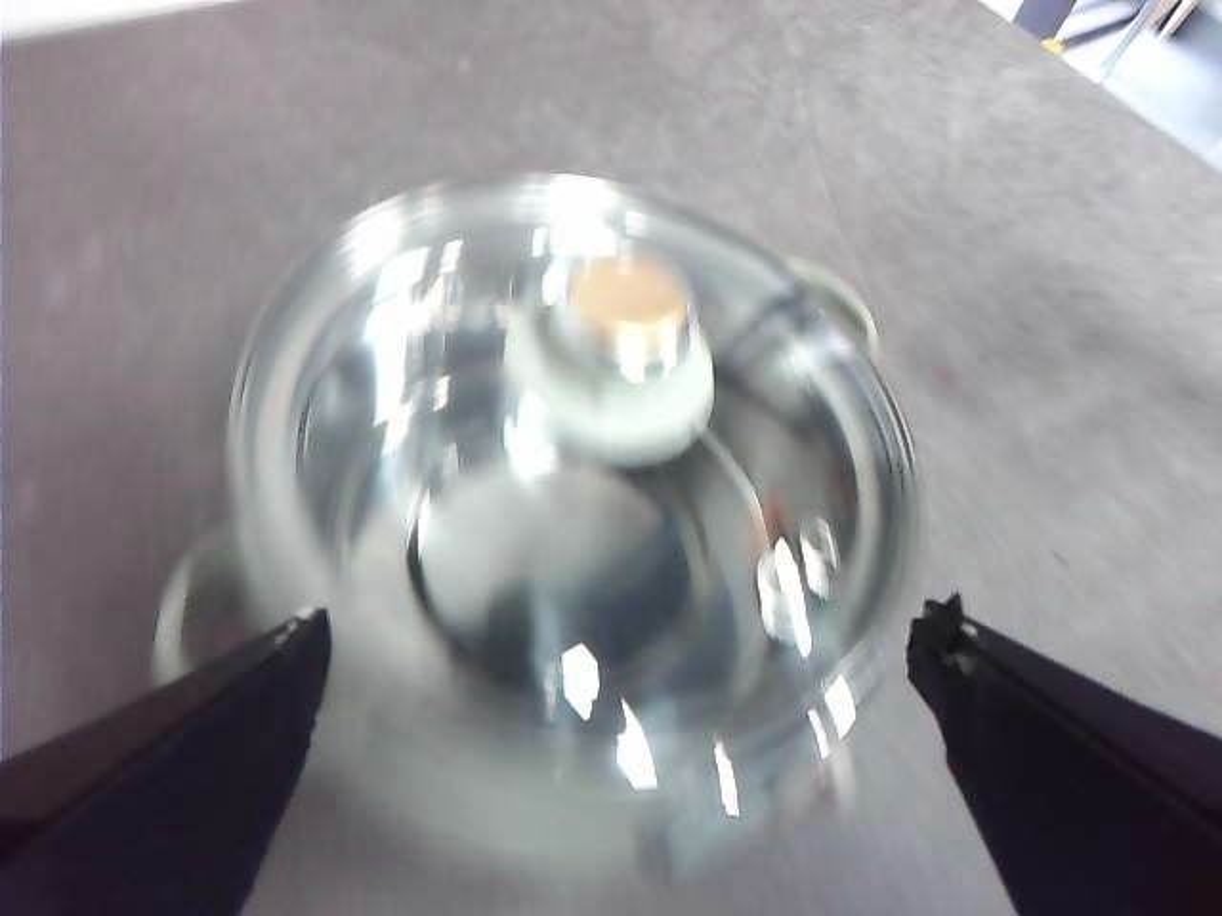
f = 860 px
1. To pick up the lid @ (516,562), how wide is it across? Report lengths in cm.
approx. 22.9 centimetres
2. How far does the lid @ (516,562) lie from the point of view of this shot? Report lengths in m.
approx. 0.398 metres
